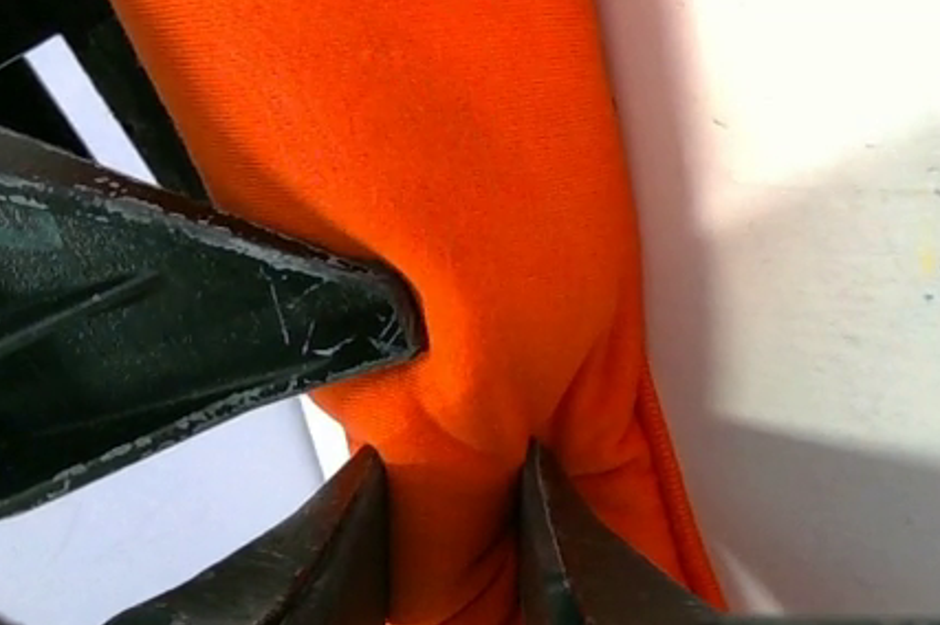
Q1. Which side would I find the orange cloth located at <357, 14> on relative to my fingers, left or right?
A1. left

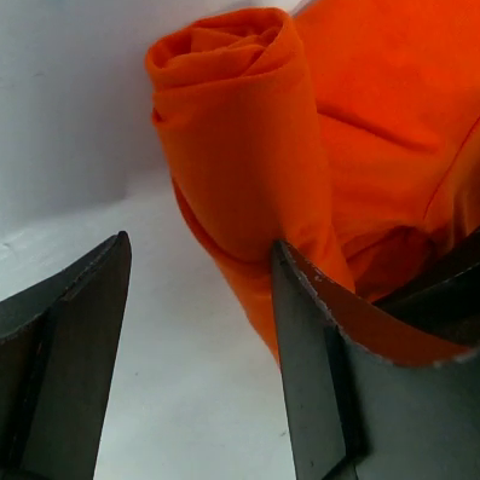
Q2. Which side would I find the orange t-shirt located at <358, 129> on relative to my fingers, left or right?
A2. right

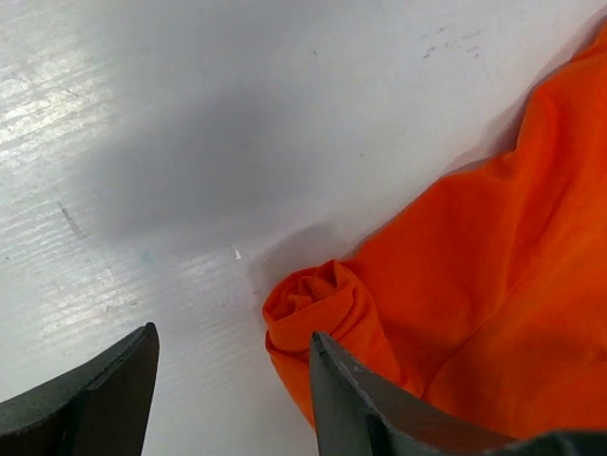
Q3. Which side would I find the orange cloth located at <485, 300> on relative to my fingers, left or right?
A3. right

